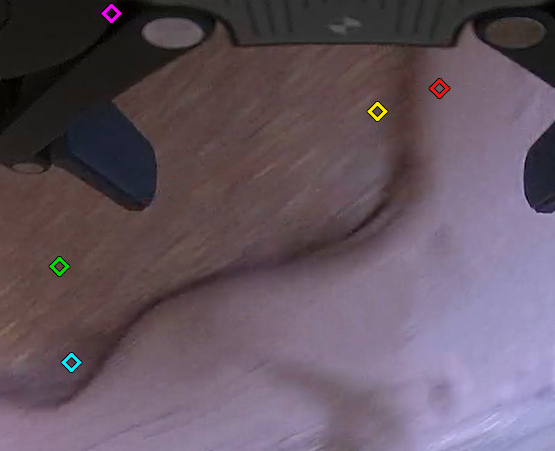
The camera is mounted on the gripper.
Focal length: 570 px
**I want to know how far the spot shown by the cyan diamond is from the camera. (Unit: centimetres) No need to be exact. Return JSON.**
{"estimate_cm": 21}

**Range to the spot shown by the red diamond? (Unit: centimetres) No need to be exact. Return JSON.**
{"estimate_cm": 19}

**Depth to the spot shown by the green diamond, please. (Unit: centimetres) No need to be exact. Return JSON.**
{"estimate_cm": 18}

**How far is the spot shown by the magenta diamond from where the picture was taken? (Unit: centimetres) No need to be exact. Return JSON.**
{"estimate_cm": 6}

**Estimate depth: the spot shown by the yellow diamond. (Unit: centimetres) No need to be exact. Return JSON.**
{"estimate_cm": 19}

